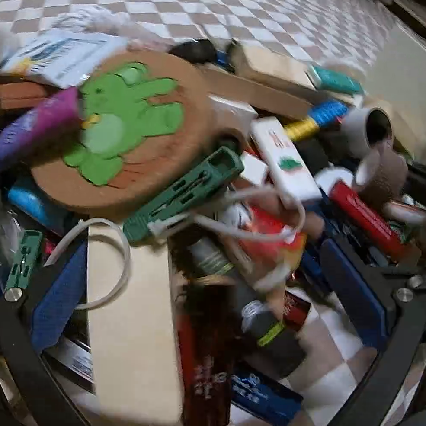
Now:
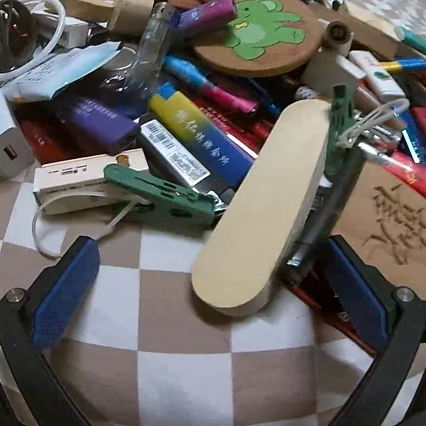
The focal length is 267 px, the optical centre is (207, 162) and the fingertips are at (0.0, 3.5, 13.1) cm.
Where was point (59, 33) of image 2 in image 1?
out of view
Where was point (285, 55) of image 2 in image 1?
[155, 161]
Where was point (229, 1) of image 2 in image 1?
[71, 93]
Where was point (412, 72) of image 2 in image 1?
[329, 126]
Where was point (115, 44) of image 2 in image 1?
out of view
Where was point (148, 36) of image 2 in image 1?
out of view
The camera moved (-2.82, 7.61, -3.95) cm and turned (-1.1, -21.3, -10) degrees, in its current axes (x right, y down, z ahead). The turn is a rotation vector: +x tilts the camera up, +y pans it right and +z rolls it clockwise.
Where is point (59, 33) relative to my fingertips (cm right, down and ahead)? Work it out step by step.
In image 1: out of view, so can't triangulate
Depth: about 15.1 cm
Right of the camera: about -10.5 cm
Down from the camera: about -9.1 cm
From the fingertips = (right, down, depth) - fingertips = (-10.5, -9.1, 15.1) - (0.0, 3.5, 13.1) = (-10.5, -12.6, 2.0) cm
Between the fingers? no
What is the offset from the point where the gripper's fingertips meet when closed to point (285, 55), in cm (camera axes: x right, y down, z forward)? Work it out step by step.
In image 1: (155, 161)
Lens distortion: too large to triangulate
Depth: about 15.7 cm
Right of the camera: about 5.0 cm
Down from the camera: about -6.9 cm
From the fingertips = (right, down, depth) - fingertips = (5.0, -6.9, 15.7) - (0.0, 3.5, 13.1) = (5.0, -10.4, 2.6) cm
Between the fingers? no
